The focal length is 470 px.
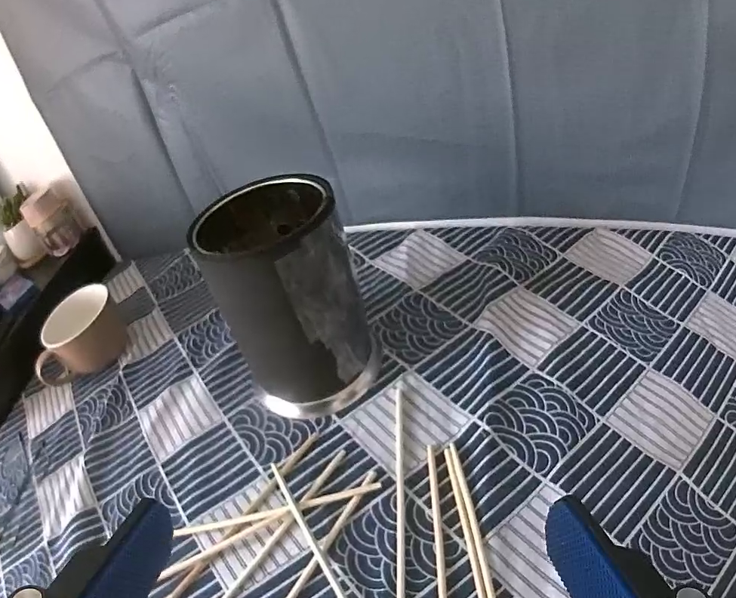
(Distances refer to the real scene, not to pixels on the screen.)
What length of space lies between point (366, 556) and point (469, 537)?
7.1 centimetres

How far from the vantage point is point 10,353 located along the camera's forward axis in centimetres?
47.3

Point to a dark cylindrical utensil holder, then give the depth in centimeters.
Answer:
(283, 293), 30.1 centimeters

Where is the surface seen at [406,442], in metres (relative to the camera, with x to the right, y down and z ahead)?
(0.030, 0.109, 0.342)

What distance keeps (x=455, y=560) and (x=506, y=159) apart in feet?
1.304

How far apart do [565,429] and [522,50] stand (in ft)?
1.140

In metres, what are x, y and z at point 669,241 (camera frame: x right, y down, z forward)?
(0.344, -0.079, 0.452)

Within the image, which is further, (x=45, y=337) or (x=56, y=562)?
(x=45, y=337)

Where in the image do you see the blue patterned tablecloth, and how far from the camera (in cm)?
(694, 399), 31.3 cm

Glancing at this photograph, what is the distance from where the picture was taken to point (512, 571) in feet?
0.822

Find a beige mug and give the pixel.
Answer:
[83,331]

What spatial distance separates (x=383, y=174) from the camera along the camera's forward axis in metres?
0.520

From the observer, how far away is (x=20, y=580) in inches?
11.11

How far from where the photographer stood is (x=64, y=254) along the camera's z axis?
1.958 feet

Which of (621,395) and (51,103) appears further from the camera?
(51,103)

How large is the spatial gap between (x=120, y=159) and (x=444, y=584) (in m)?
0.615

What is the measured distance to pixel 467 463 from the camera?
31.7 centimetres

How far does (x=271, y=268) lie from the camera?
0.288 metres

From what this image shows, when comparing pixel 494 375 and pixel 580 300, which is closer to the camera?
pixel 494 375

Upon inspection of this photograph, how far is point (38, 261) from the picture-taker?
60.6cm
